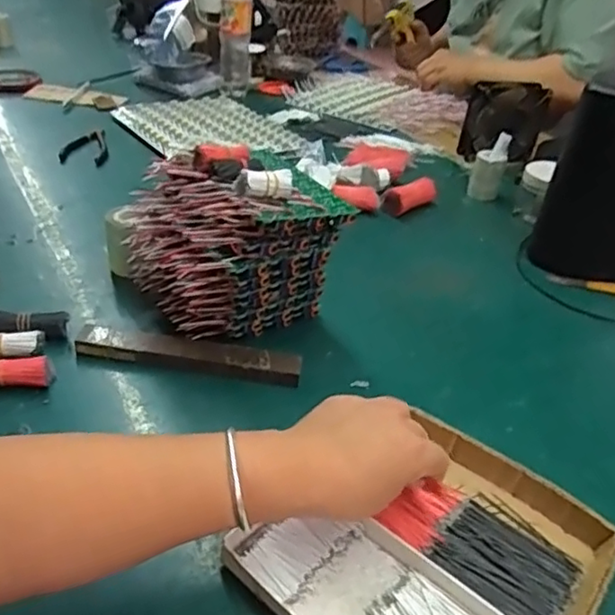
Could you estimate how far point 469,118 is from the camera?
3.350 feet

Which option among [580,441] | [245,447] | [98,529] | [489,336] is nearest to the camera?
[98,529]

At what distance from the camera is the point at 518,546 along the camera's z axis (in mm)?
423

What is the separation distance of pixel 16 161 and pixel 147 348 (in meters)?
0.554

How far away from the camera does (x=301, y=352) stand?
588mm

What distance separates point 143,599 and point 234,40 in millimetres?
1086

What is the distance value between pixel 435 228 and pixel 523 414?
35.5 cm

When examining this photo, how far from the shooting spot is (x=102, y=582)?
375 millimetres

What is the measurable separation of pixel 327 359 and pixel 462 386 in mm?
125

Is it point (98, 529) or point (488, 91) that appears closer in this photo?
point (98, 529)

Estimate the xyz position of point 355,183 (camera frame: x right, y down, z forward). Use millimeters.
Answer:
(63, -165, 868)

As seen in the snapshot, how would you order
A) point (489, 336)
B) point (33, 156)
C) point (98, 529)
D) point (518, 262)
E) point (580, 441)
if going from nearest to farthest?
1. point (98, 529)
2. point (580, 441)
3. point (489, 336)
4. point (518, 262)
5. point (33, 156)

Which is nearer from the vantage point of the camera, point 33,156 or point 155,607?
point 155,607

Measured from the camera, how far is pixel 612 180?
2.324ft

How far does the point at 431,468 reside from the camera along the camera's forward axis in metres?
0.386

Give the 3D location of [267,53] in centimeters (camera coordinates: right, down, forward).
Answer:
(-9.0, -53.8, 137.9)

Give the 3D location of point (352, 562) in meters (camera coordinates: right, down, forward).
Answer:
(0.030, 0.171, 0.404)

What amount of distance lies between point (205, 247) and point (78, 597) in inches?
11.57

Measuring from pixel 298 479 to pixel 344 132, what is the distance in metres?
0.852

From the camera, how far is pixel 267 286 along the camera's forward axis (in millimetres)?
564

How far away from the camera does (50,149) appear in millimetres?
975

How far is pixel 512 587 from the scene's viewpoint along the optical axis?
0.394 m

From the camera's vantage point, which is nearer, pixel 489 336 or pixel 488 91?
pixel 489 336
